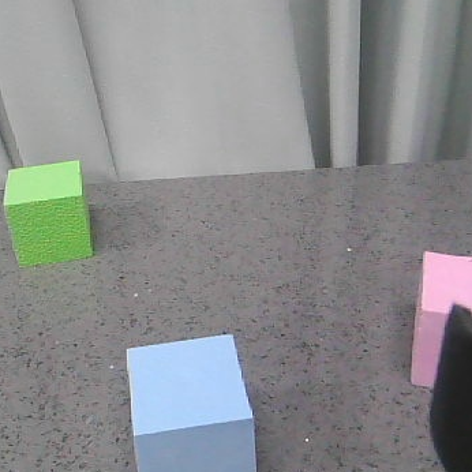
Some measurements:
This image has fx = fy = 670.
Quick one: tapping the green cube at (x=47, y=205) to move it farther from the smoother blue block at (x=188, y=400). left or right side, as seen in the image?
right
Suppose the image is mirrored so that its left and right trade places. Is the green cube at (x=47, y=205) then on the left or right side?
right
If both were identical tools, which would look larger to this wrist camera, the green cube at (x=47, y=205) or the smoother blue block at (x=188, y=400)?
the smoother blue block
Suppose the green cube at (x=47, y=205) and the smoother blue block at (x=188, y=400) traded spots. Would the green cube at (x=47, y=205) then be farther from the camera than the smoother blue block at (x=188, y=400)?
no
